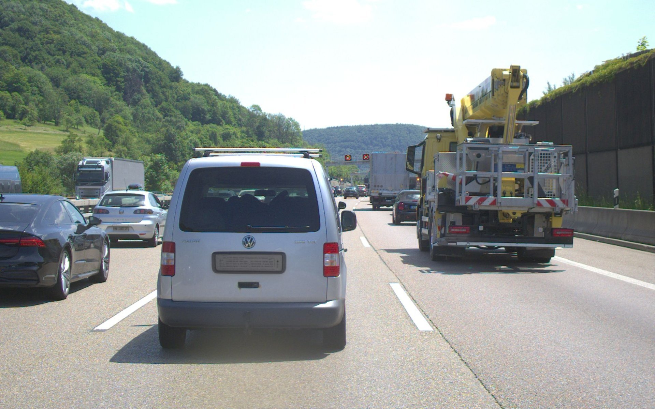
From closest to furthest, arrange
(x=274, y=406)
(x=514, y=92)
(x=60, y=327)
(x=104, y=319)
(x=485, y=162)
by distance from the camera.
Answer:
(x=274, y=406)
(x=60, y=327)
(x=104, y=319)
(x=514, y=92)
(x=485, y=162)

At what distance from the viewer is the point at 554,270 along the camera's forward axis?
21101mm

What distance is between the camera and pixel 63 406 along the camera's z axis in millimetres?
8145

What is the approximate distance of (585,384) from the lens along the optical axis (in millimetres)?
9182

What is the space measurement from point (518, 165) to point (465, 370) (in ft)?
40.3

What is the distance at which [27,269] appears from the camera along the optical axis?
14292 mm

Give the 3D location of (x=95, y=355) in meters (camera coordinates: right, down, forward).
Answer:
(-2.07, 1.39, 10.51)

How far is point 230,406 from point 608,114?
3778cm

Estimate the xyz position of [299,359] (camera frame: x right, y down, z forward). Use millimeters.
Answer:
(-231, 1404, 10365)

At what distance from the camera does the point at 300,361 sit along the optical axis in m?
10.1

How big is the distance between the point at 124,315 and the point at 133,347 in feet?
9.21

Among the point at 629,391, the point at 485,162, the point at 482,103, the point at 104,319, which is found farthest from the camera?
the point at 482,103

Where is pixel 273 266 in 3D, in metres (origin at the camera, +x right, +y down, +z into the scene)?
(-0.44, 0.55, 9.92)

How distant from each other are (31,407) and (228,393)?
4.68 ft

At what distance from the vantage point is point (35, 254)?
14434 mm

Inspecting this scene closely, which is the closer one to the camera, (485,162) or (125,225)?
(485,162)

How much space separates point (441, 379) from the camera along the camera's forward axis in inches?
366

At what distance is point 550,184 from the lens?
20.8 metres

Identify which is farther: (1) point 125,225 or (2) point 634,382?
(1) point 125,225

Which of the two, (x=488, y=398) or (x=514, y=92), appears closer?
(x=488, y=398)

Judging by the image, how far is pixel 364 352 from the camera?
10714 millimetres

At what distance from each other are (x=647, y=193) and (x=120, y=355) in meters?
30.3

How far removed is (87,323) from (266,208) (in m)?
3.49
